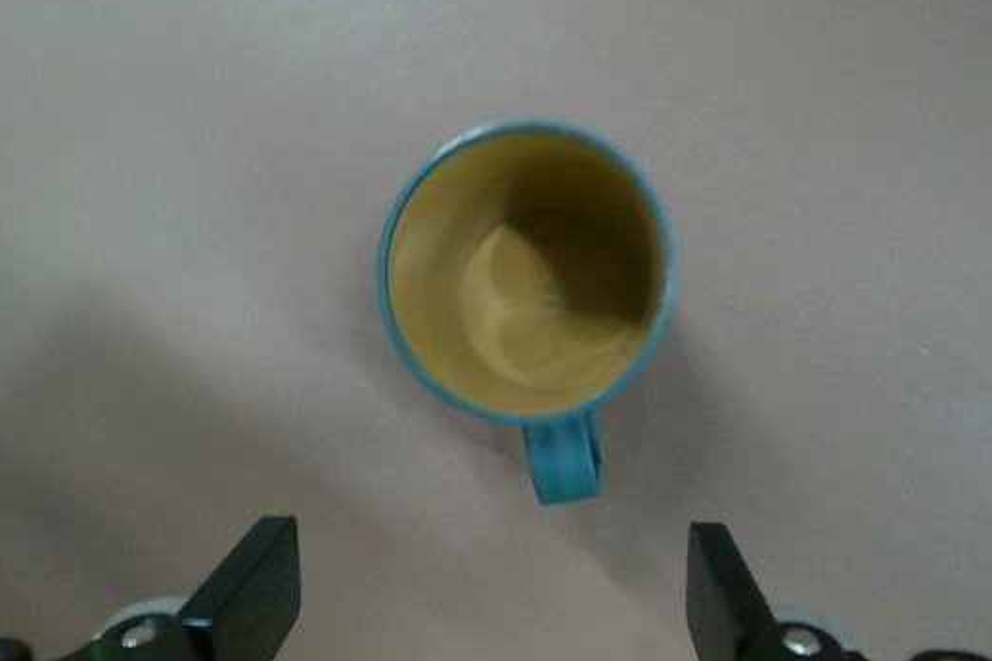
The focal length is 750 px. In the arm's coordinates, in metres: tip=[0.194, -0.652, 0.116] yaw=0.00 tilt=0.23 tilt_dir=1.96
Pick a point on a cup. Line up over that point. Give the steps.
Cup: pixel (527, 255)
Going straight down, the gripper lands at: (543, 489)
Offset right in the picture ≈ -0.004 m
Offset up in the picture ≈ 0.091 m
Picture right, in the arm's axes = (cos(yaw), sin(yaw)) = (cos(0.00), sin(0.00)) = (1.000, 0.000)
Picture up, in the arm's axes = (-sin(yaw), cos(yaw)) = (0.000, 1.000)
Move = offset right × picture right + offset up × picture up = -0.004 × (1.000, 0.000) + 0.091 × (0.000, 1.000) = (-0.004, 0.091) m
Target = tip + move = (0.194, -0.652) + (-0.004, 0.091) = (0.190, -0.561) m
Distance to move = √((-0.004)² + 0.091²) = 0.091 m
Lined up before the move (within 0.02 m)? 0.091 ≥ 0.02, so no
